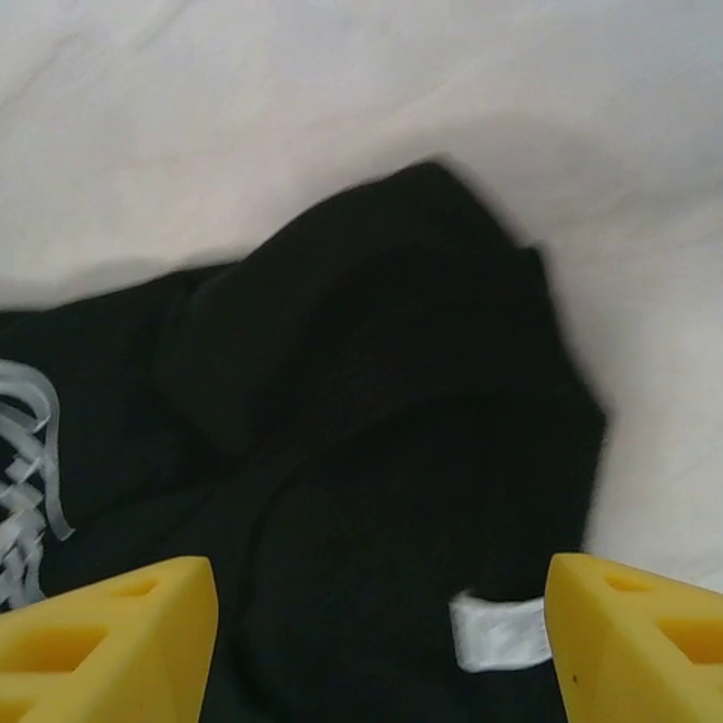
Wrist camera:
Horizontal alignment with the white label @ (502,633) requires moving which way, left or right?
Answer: right
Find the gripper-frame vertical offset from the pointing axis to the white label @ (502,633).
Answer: 6.6 cm down
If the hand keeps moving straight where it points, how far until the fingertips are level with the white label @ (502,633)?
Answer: 4.5 cm
